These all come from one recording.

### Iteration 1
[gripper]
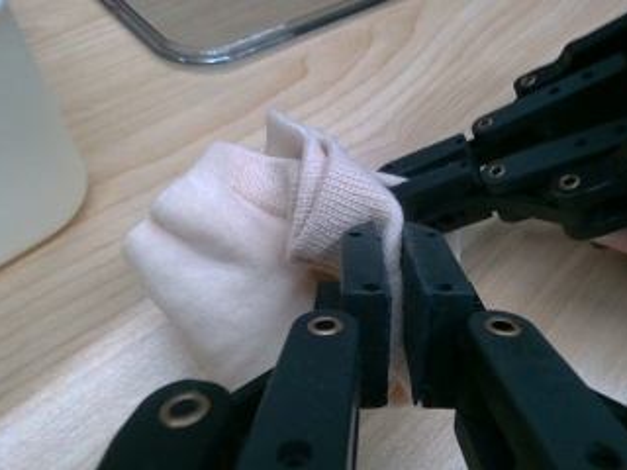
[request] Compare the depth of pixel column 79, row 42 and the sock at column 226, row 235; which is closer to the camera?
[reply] The sock at column 226, row 235 is closer.

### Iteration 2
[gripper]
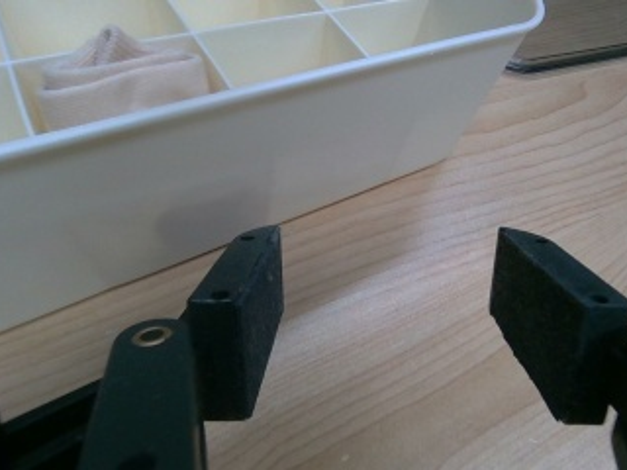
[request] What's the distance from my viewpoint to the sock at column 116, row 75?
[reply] Around 13.0 cm.
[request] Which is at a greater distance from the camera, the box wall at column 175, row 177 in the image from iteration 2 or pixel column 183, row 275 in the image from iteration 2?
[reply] Pixel column 183, row 275 in the image from iteration 2 is more distant.
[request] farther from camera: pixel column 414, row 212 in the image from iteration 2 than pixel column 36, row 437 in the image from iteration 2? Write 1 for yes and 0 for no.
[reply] 1
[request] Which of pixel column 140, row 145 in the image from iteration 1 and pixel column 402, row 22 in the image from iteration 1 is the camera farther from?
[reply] Pixel column 402, row 22 in the image from iteration 1 lies farther out.
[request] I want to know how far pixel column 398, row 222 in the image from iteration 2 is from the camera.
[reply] Pixel column 398, row 222 in the image from iteration 2 sits about 18.5 cm away.
